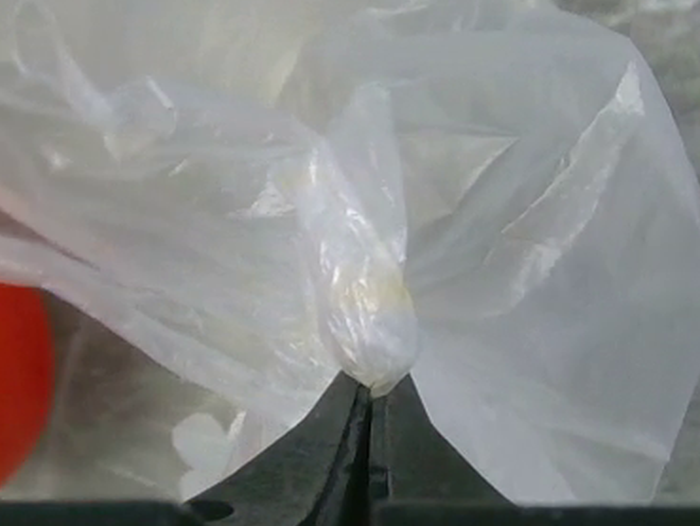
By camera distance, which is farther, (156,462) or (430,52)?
(156,462)

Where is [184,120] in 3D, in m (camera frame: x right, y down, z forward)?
(-0.042, -0.036, 0.194)

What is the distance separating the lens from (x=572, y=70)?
0.177 m

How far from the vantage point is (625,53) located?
175 mm

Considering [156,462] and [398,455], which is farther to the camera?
[156,462]

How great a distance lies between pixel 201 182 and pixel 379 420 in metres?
0.108

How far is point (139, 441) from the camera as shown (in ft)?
0.721

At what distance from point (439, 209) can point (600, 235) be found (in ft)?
0.135

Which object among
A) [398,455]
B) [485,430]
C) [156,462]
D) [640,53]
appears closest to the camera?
[398,455]

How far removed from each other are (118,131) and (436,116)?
3.24 inches

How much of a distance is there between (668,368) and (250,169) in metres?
0.120

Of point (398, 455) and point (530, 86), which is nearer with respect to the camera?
point (398, 455)

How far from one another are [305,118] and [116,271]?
6.3 cm

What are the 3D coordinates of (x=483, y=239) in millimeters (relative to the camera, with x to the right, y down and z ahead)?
(34, -6, 188)

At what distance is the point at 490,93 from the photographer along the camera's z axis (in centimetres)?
18.2

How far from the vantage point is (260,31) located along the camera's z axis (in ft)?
0.625

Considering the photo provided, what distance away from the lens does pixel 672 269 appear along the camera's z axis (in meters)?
0.183

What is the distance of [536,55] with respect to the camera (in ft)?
0.585

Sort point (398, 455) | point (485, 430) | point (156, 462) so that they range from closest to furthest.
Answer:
point (398, 455), point (485, 430), point (156, 462)

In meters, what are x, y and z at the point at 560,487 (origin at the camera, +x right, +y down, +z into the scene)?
(0.057, 0.061, 0.196)

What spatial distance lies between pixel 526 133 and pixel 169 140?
91 mm

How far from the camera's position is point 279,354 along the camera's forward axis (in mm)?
195

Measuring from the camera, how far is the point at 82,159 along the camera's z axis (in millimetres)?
201
